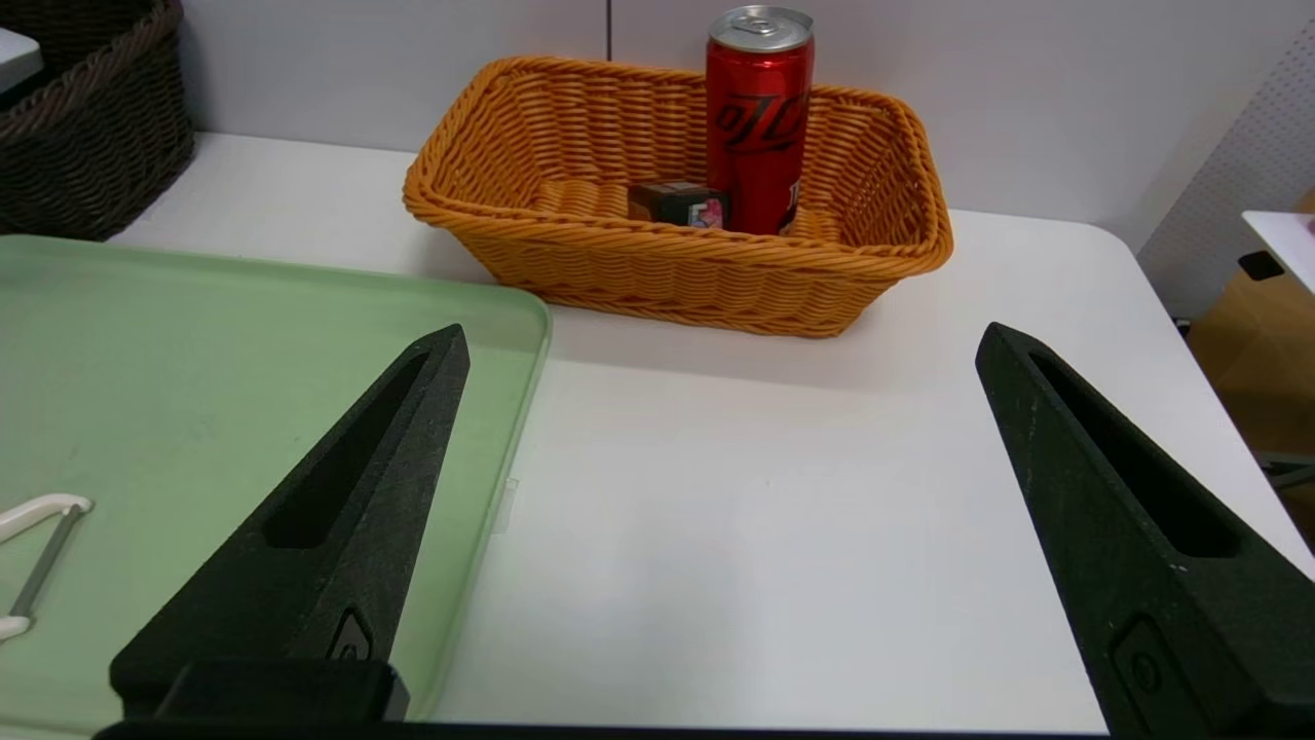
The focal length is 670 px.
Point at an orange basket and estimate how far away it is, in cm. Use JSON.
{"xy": [563, 130], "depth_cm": 48.5}
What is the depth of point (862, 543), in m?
0.32
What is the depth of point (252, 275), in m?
0.42
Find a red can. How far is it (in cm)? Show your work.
Pixel: (760, 37)
Edge pixels: (707, 117), (805, 121)
Span in pixels = sqrt((805 - 707)^2 + (121 - 117)^2) = 98 px
Physical span: about 5.2 cm
Depth = focal length * physical span / span in pixels = 670 * 5.2 / 98 = 35.6 cm
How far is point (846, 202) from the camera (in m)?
0.48
